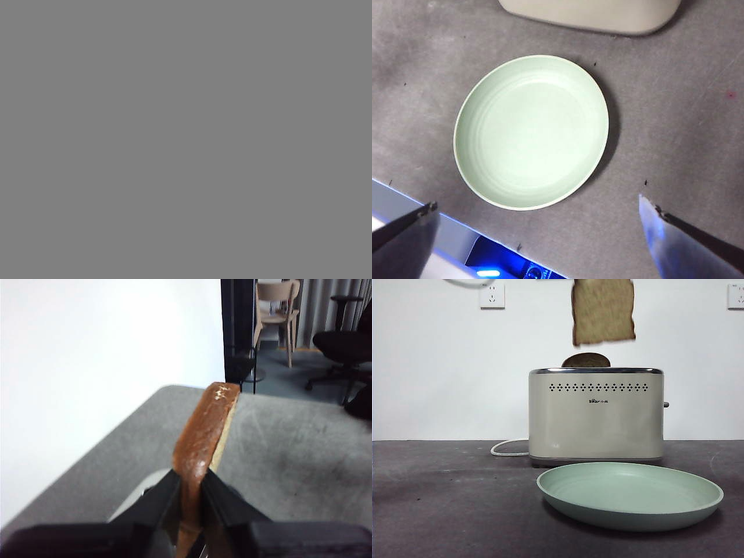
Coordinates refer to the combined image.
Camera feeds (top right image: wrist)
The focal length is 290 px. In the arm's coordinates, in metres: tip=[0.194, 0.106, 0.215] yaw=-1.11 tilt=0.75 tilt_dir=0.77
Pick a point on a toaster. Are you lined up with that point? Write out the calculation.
Toaster: pixel (589, 12)
Where the gripper would land if lowered vertically: (591, 237)
Gap right in the picture ≈ 0.016 m
Gap up in the picture ≈ 0.251 m
Picture right, in the arm's axes = (cos(yaw), sin(yaw)) = (cos(-1.11), sin(-1.11)) = (0.445, -0.896)
Picture up, in the arm's axes = (-sin(yaw), cos(yaw)) = (0.896, 0.445)
Move = gap right × picture right + gap up × picture up = 0.016 × (0.445, -0.896) + 0.251 × (0.896, 0.445) = (0.232, 0.097) m
Goal = tip + move = (0.194, 0.106) + (0.232, 0.097) = (0.426, 0.203) m
Distance to move = √(0.232² + 0.097²) = 0.251 m
Lined up (within 0.02 m)? 0.251 ≥ 0.02, so no
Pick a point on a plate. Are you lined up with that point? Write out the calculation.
Plate: pixel (531, 131)
Where the gripper would land if lowered vertically: (591, 237)
Gap right in the picture ≈ -0.069 m
Gap up in the picture ≈ 0.130 m
Picture right, in the arm's axes = (cos(yaw), sin(yaw)) = (cos(-1.11), sin(-1.11)) = (0.445, -0.896)
Picture up, in the arm's axes = (-sin(yaw), cos(yaw)) = (0.896, 0.445)
Move = gap right × picture right + gap up × picture up = -0.069 × (0.445, -0.896) + 0.130 × (0.896, 0.445) = (0.086, 0.120) m
Goal = tip + move = (0.194, 0.106) + (0.086, 0.120) = (0.280, 0.226) m
Distance to move = √(0.086² + 0.120²) = 0.148 m
Lined up (within 0.02 m)? 0.148 ≥ 0.02, so no
